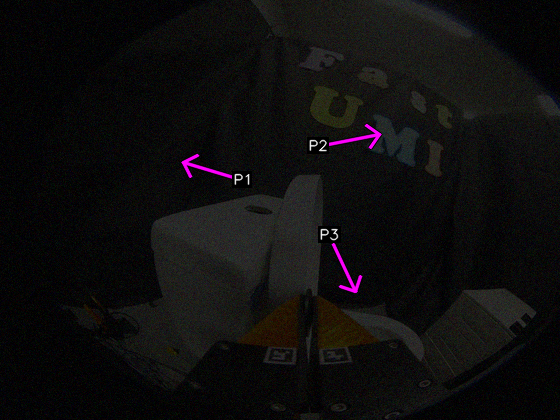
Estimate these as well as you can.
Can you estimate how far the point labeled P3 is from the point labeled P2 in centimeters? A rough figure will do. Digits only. 110
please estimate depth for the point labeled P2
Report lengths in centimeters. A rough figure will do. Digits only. 91
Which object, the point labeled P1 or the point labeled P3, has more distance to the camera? point labeled P3
